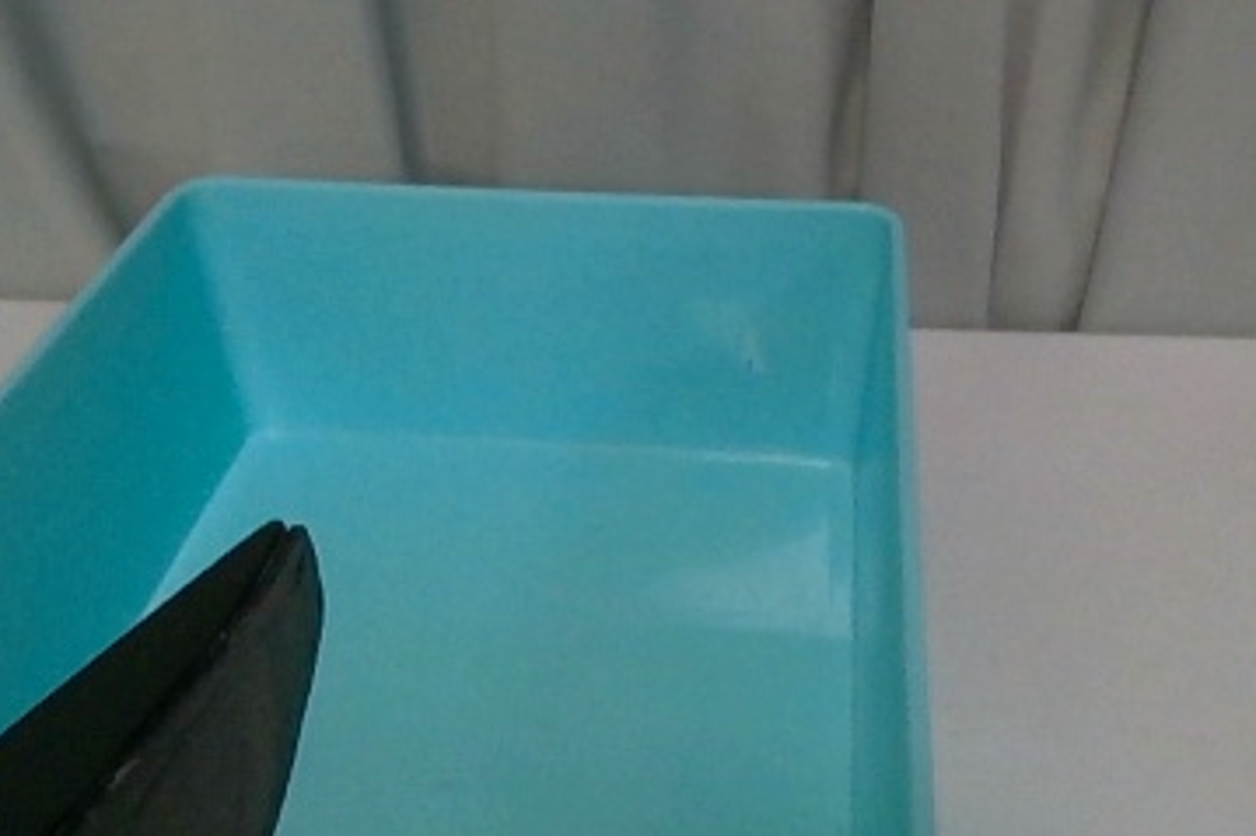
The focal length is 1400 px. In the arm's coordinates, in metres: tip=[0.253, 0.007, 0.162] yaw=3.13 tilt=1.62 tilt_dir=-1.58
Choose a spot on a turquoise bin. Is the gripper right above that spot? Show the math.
Turquoise bin: at (897, 428)
Spot straight below the gripper: below the picture
Error right in the picture ≈ 0.035 m
Error up in the picture ≈ 0.204 m
Picture right, in the arm's axes = (cos(yaw), sin(yaw)) = (cos(3.13), sin(3.13)) = (-1.000, 0.012)
Picture up, in the arm's axes = (-sin(yaw), cos(yaw)) = (-0.012, -1.000)
Move = error right × picture right + error up × picture up = 0.035 × (-1.000, 0.012) + 0.204 × (-0.012, -1.000) = (-0.037, -0.204) m
New position = tip + move = (0.253, 0.007) + (-0.037, -0.204) = (0.216, -0.197) m
Length of the move = √((-0.037)² + (-0.204)²) = 0.207 m
Lined up (within 0.02 m)? 0.207 ≥ 0.02, so no
